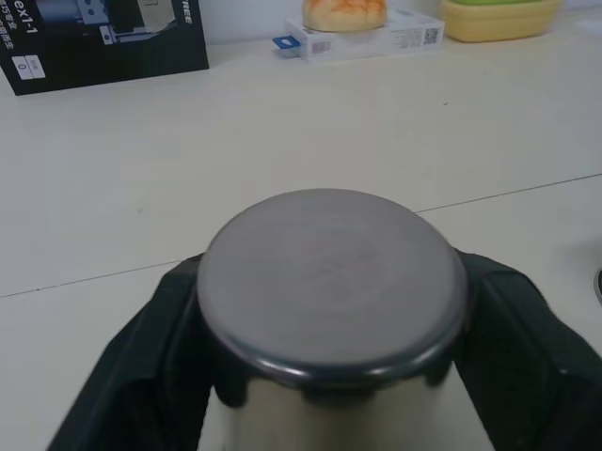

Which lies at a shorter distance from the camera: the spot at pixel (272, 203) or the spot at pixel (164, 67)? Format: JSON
{"value": "spot at pixel (272, 203)"}
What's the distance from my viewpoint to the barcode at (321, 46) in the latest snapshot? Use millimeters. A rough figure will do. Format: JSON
{"value_mm": 427}
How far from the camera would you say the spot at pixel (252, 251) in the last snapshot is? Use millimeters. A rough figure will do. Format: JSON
{"value_mm": 73}
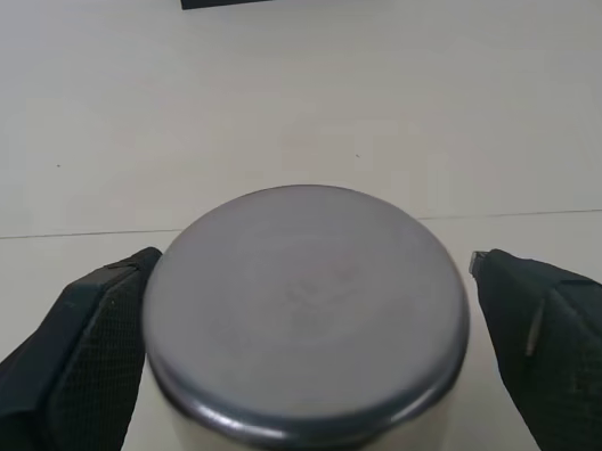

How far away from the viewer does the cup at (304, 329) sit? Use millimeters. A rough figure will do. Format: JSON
{"value_mm": 62}
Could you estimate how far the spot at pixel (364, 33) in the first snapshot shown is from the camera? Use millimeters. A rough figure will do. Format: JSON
{"value_mm": 425}
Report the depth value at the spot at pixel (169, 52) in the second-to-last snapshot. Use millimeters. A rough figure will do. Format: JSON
{"value_mm": 411}
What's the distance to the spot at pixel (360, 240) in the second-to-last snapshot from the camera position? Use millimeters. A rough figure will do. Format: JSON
{"value_mm": 75}
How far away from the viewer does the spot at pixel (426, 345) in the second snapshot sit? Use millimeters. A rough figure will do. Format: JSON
{"value_mm": 67}
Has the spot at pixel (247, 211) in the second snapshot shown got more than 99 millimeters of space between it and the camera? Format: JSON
{"value": false}
